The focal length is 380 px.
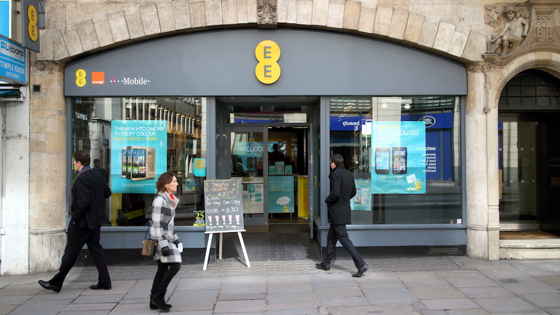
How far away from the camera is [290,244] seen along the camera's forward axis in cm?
773

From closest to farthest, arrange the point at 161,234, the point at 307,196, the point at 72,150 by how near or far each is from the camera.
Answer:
the point at 161,234 < the point at 72,150 < the point at 307,196

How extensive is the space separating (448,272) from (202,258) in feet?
13.6

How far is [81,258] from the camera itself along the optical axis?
671cm

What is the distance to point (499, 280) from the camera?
571cm

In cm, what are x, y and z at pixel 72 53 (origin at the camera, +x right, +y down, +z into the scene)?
(-358, -179, 656)

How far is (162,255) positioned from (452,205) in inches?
210

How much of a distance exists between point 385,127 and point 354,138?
2.09ft

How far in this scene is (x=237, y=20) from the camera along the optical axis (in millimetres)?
6621

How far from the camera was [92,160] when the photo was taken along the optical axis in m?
6.99

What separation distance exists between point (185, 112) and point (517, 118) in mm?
6925

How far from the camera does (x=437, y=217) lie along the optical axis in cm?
714

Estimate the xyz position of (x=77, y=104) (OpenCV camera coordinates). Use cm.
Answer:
(-368, -97, 692)

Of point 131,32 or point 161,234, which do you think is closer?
point 161,234

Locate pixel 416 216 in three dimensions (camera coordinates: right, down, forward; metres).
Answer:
(2.56, 1.10, 7.14)

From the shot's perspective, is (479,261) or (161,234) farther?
(479,261)

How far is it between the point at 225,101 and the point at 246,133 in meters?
0.89

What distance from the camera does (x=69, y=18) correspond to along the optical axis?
6602 mm

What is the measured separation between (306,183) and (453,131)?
4276 mm

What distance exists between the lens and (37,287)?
5.69m

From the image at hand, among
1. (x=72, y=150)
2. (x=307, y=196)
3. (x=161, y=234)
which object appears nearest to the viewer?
(x=161, y=234)

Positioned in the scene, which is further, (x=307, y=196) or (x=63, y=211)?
(x=307, y=196)

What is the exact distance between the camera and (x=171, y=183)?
459 cm
